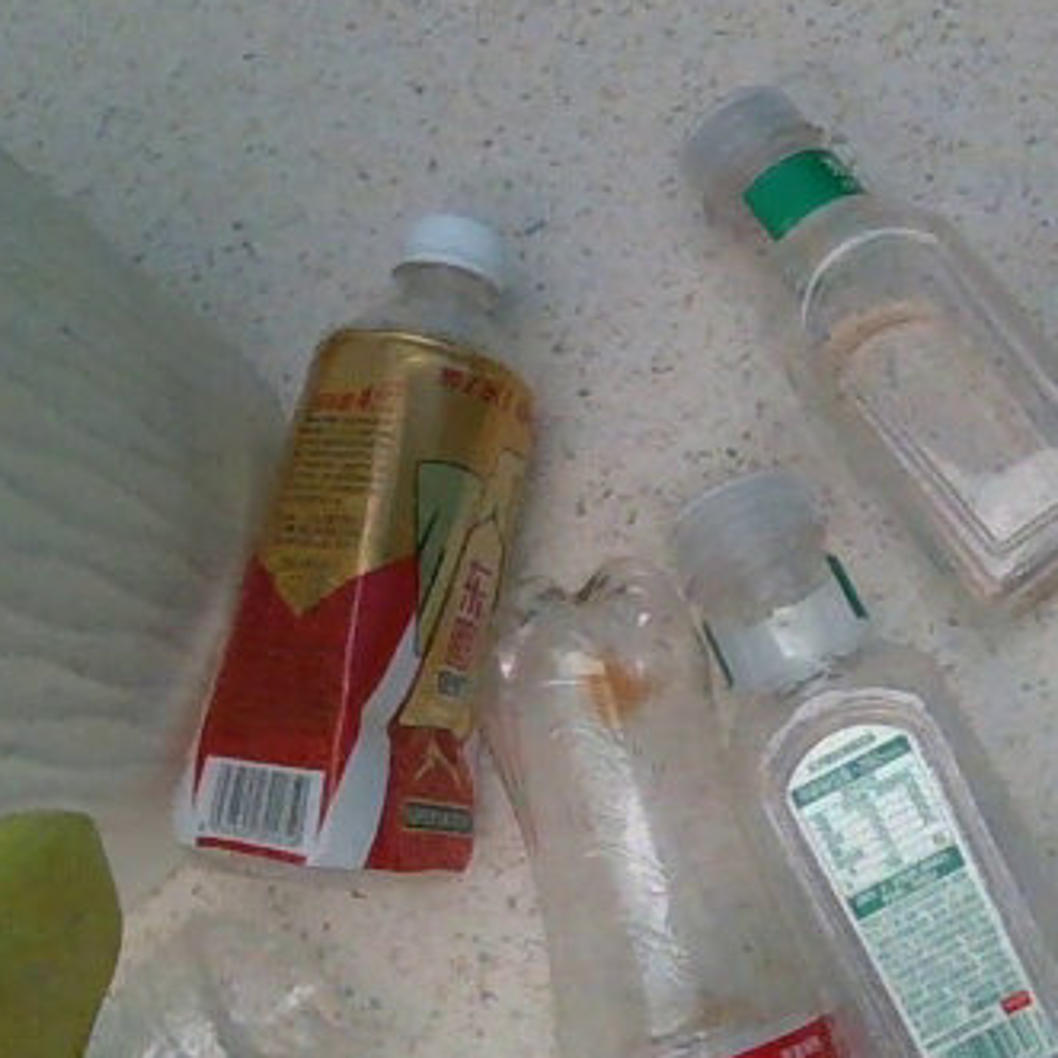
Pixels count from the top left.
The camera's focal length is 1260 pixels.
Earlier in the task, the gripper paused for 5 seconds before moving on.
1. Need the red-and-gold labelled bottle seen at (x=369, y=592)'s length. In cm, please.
17.6 cm
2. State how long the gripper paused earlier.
5 seconds
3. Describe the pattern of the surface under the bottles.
It is pale and covered in small dark specks.
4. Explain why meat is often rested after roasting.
Resting helps the meat keep more of its juices when it is sliced.
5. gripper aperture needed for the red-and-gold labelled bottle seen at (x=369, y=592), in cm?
6.4 cm
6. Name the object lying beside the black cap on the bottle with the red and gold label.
That bottle's cap is white, not black.
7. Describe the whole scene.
Several plastic bottles lie on a pale speckled surface, one wrapped in a colourful red and gold label and others mostly clear. A large translucent whitish object with wavy ridges is at the left, and a yellow-green shape shows at the lower left edge.
